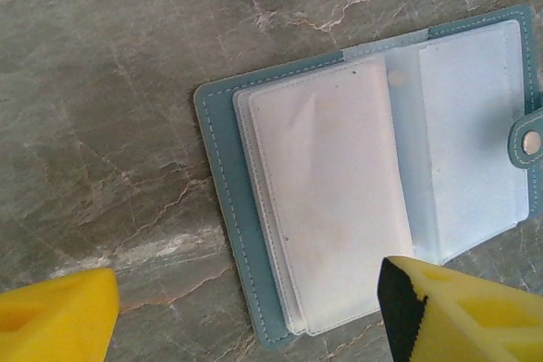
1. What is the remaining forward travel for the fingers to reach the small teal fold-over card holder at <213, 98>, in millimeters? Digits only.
50
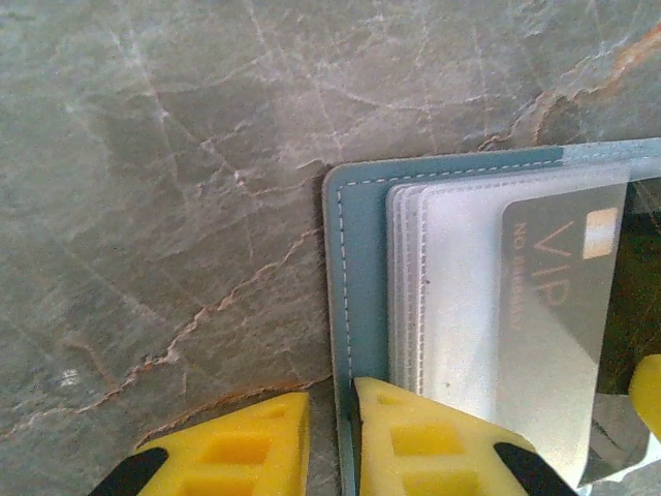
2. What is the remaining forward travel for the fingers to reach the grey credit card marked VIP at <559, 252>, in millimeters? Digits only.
12
